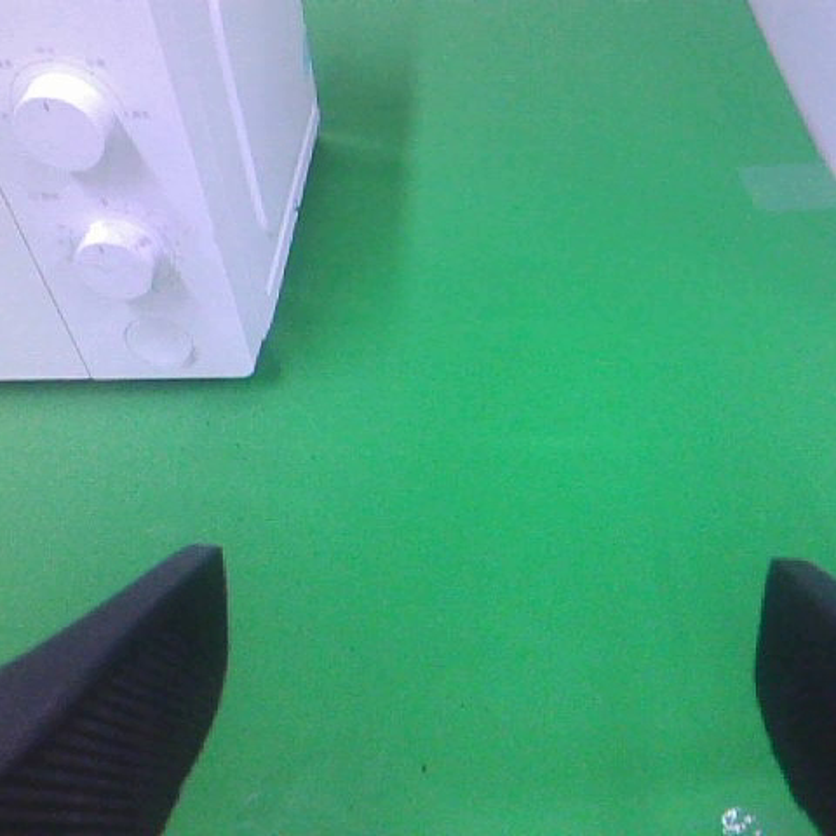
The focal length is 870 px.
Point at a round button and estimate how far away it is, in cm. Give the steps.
Pixel: (61, 117)
Edges: (43, 162), (84, 81)
Size in pixels = sqrt((84 - 43)^2 + (162 - 81)^2) = 91 px
Physical size ≈ 3.9 cm
Distance = focal length * physical size / size in pixels = 870 * 3.9 / 91 = 37.3 cm
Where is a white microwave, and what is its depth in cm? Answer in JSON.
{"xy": [131, 138], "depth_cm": 38.7}
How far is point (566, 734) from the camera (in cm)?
38.8
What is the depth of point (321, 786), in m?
0.371
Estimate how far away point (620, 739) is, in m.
0.387
